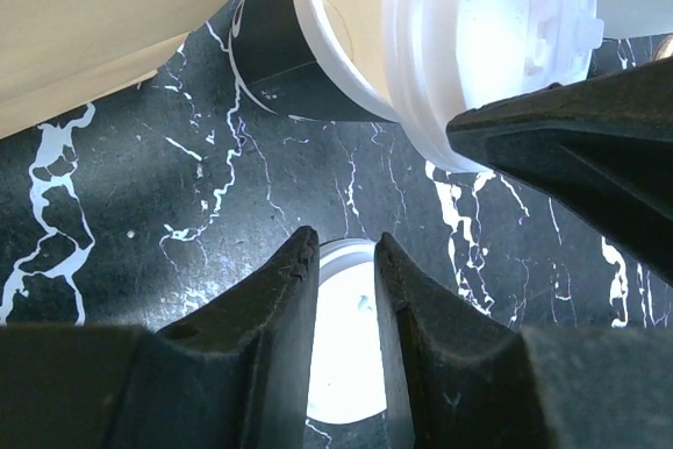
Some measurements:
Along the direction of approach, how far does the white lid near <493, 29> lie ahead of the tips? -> About 39 mm.
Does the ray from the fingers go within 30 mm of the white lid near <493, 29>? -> no
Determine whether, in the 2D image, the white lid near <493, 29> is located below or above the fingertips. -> Above.
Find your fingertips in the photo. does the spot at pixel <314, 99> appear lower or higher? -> Higher.
